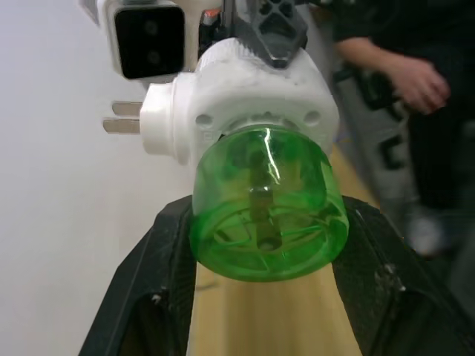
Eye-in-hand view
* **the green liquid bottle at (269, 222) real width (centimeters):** 3.9
